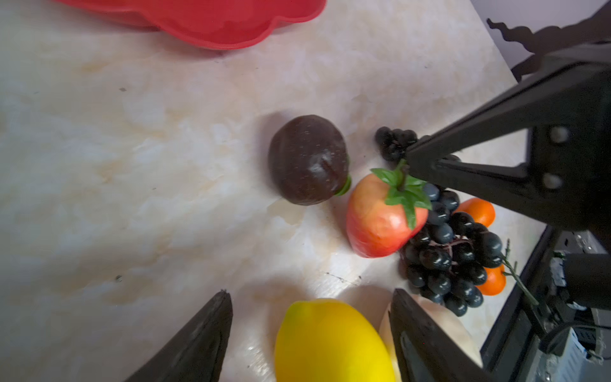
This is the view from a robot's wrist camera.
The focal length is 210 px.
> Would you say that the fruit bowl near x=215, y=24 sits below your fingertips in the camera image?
no
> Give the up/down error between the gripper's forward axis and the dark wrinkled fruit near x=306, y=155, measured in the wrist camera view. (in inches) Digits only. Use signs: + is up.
+1.6
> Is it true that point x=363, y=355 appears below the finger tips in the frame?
yes
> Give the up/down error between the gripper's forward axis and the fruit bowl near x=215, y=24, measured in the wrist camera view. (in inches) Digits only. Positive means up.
+4.7
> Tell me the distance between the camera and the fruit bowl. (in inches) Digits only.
7.6
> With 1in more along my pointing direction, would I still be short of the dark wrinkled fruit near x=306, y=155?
yes
